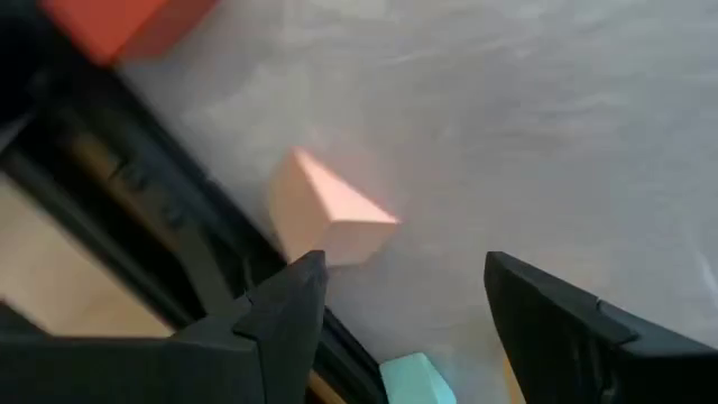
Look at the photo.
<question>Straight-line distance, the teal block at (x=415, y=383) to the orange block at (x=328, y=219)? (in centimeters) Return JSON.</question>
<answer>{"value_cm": 11.2}</answer>
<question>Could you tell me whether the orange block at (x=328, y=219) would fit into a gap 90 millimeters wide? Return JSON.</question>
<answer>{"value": true}</answer>
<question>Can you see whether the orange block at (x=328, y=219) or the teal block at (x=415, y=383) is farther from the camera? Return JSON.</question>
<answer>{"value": "teal block"}</answer>
